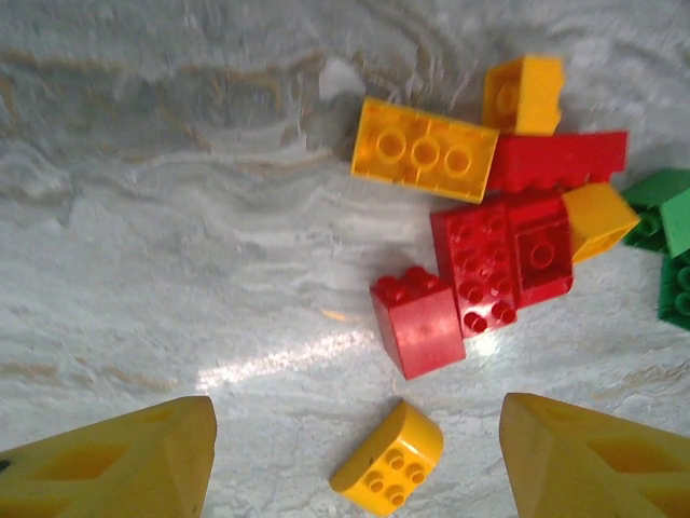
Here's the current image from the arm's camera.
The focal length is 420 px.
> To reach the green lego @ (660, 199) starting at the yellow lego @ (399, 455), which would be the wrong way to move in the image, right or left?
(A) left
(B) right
A
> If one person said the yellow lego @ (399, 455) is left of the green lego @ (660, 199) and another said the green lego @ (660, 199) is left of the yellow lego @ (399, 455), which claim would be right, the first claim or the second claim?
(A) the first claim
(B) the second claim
A
